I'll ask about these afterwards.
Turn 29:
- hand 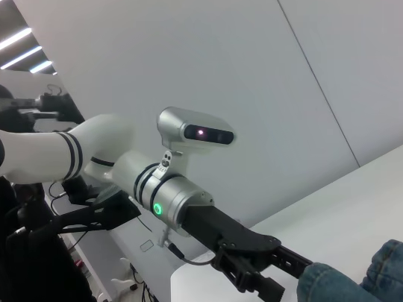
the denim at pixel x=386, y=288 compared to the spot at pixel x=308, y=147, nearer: the denim at pixel x=386, y=288
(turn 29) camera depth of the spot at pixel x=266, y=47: 0.766 m
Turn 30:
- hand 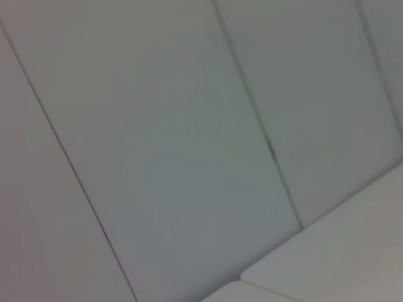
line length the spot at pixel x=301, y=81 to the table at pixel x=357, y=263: 0.386 m
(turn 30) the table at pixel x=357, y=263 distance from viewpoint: 0.742 m
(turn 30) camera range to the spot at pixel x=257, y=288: 0.804 m
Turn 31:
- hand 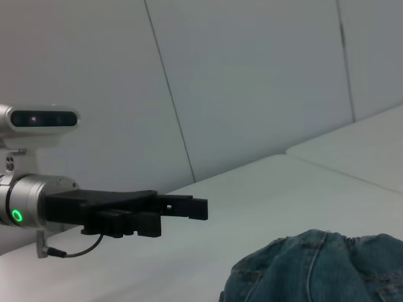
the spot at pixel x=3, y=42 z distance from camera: 0.735 m
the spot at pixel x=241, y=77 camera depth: 0.878 m
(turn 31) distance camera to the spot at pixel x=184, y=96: 0.852 m
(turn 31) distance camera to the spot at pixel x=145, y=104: 0.833 m
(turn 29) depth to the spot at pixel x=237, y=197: 0.813 m
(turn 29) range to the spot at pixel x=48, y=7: 0.738 m
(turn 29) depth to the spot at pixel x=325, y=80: 0.781 m
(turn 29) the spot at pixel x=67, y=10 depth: 0.740 m
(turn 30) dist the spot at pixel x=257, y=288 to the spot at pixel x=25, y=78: 0.527 m
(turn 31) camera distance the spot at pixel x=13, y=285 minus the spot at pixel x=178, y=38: -0.153 m
